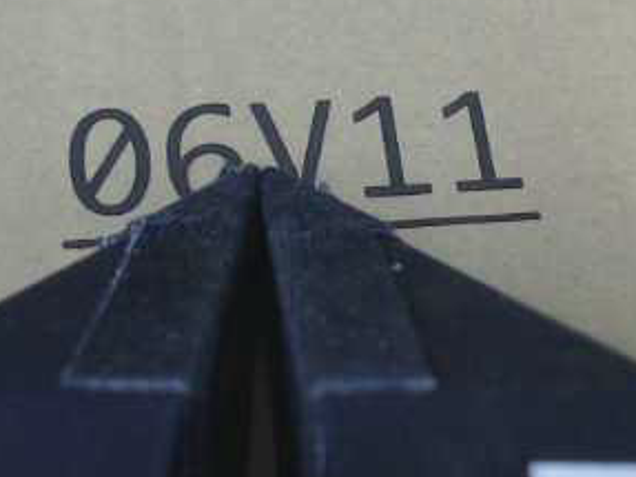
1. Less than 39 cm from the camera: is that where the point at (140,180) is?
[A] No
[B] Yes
B
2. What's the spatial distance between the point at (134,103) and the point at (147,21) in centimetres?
1.2 cm
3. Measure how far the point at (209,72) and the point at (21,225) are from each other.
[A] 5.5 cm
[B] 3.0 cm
B
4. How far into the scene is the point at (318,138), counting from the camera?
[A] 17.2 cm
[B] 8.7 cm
A
